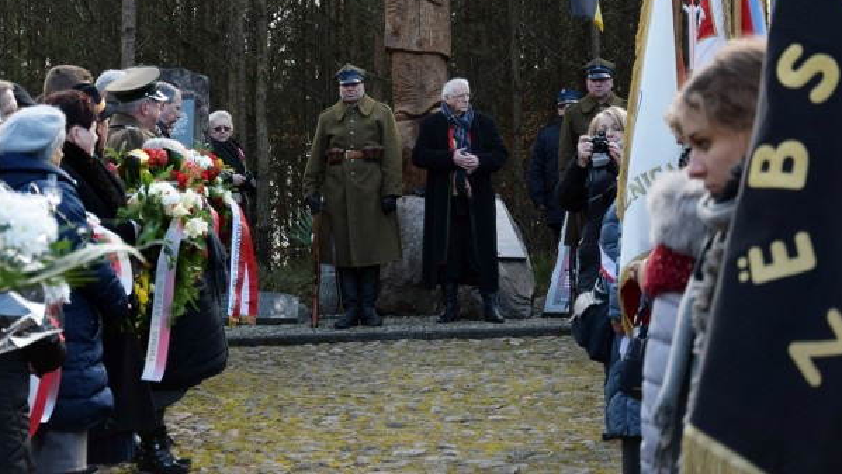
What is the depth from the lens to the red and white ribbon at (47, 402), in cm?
582.8
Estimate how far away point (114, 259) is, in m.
6.35
